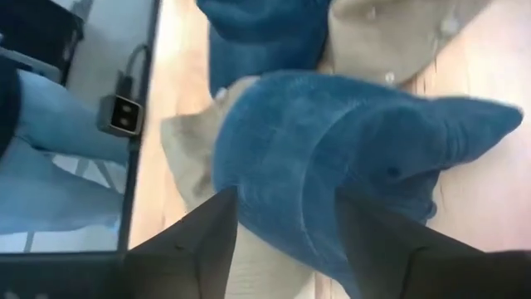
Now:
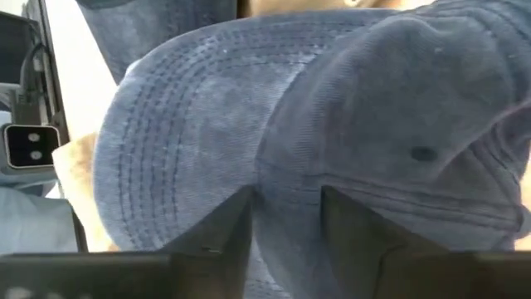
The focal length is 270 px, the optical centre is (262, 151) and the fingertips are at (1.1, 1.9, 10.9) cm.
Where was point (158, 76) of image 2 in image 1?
[271, 89]
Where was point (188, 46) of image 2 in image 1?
[289, 78]
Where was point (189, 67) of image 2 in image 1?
[289, 89]
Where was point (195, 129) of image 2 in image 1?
[286, 121]
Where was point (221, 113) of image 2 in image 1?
[303, 116]
